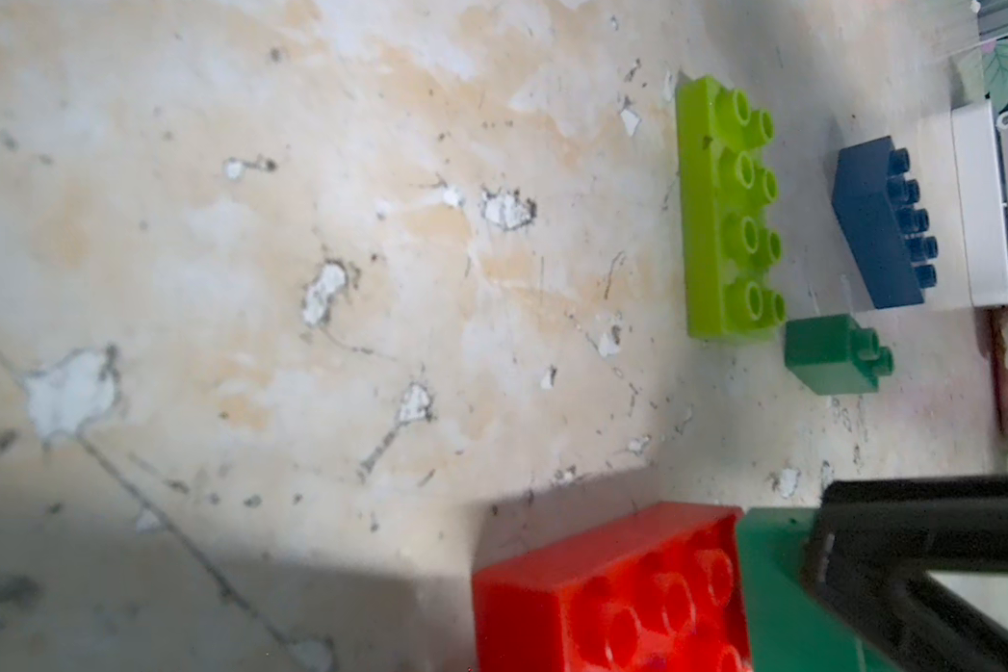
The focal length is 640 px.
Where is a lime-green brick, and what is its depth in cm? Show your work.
Pixel: (723, 131)
Edges: (723, 85), (738, 338)
Size in the image = √((738 − 723)² + (338 − 85)²) = 253 px
True size ≈ 6.2 cm
Distance = focal length × true size / size in the image = 640 × 6.2 / 253 = 15.7 cm
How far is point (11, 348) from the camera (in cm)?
6.6
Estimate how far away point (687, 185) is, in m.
0.17
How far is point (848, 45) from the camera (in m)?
0.30
